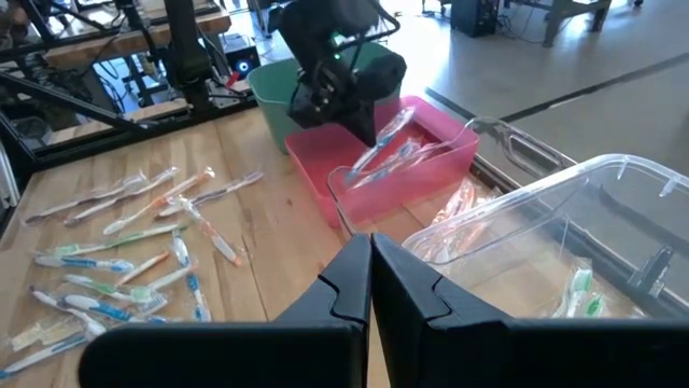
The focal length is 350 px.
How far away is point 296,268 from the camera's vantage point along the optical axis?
44.9cm

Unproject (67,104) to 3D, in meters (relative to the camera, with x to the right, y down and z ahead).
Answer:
(-0.531, -0.168, 0.670)

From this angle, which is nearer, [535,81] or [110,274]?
[110,274]

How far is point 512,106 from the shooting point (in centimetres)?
230.7

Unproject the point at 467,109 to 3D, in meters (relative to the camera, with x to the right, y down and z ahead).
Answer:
(0.835, -0.548, 2.341)

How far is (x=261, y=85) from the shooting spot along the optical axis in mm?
678

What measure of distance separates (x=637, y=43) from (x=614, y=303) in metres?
3.438

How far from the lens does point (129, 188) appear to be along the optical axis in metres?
0.624

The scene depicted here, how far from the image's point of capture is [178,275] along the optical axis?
0.448 m

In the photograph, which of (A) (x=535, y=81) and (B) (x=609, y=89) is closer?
(B) (x=609, y=89)

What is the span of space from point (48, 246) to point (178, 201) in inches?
7.77

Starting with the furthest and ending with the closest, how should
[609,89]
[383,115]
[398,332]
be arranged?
[609,89] > [383,115] > [398,332]

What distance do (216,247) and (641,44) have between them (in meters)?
3.616

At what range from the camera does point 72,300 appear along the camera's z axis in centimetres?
42.5

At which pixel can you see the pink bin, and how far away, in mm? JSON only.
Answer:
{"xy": [432, 162], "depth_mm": 491}

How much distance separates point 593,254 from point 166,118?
0.833m

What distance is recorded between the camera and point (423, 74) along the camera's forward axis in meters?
2.841

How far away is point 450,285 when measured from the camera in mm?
73
